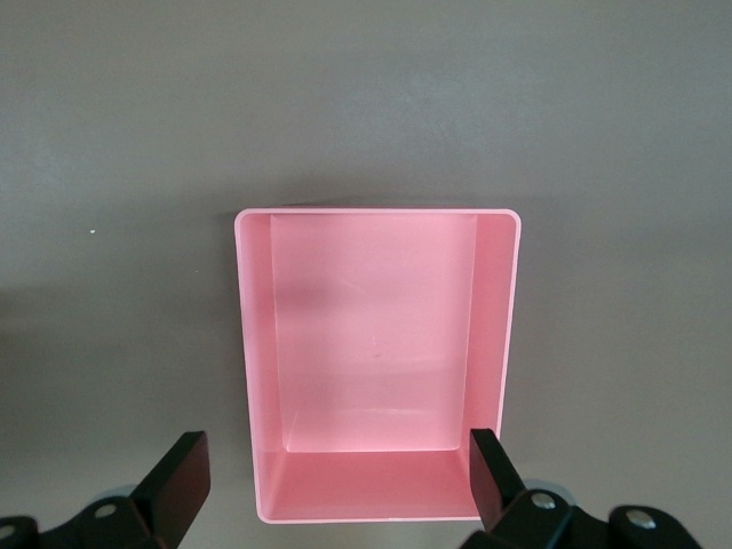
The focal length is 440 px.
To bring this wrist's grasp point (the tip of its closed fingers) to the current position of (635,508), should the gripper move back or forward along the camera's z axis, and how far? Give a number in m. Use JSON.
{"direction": "back", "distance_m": 0.063}

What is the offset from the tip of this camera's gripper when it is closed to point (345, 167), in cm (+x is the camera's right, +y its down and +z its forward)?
(-1.2, -17.0, 28.7)

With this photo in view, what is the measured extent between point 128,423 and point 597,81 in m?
0.641

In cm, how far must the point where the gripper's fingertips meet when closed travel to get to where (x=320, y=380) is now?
36.1

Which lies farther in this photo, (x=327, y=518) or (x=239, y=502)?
(x=239, y=502)

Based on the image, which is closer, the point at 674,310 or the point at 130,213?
the point at 130,213

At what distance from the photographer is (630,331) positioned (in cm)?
51.0

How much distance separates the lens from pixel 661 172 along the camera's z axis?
46.1 cm

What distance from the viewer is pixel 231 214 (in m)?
0.461

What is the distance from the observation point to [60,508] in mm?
556

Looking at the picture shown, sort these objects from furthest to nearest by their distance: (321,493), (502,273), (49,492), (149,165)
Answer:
(49,492) > (321,493) > (149,165) > (502,273)

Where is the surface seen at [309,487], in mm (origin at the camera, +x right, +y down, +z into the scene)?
(-66, 236, 491)

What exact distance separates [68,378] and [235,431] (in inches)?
7.91

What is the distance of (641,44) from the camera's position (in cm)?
42.7

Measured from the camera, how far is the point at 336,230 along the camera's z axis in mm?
467

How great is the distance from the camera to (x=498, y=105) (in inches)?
17.27

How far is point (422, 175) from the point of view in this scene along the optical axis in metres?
0.455

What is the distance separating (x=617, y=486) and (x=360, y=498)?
1.135 ft

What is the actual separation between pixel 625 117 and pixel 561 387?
30.7 cm

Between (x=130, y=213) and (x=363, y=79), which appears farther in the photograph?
(x=130, y=213)

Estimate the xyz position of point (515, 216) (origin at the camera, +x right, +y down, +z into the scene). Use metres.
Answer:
(0.124, -0.050, 0.374)

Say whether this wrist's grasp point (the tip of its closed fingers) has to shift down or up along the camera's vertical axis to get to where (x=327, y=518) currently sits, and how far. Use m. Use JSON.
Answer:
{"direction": "down", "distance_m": 0.191}

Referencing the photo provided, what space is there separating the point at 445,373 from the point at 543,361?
0.383 feet

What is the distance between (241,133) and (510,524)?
425 mm

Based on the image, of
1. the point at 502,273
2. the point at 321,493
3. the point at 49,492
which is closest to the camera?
the point at 502,273

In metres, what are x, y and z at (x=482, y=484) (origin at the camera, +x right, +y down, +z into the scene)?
(0.035, 0.064, 0.135)

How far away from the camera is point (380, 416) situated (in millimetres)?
532
